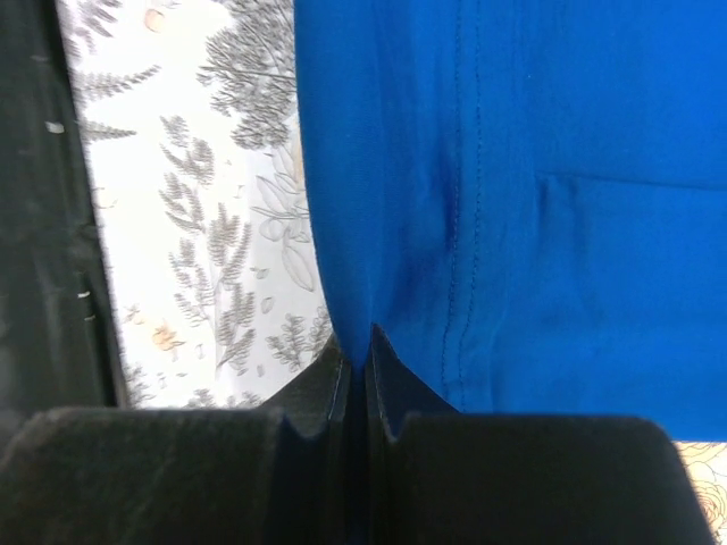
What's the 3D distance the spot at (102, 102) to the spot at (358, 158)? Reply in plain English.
11.7 cm
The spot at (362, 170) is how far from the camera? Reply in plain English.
Approximately 13.8 cm.
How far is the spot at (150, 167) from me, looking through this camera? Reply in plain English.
About 18.1 cm from the camera.
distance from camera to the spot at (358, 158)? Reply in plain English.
It's about 13.6 cm away.
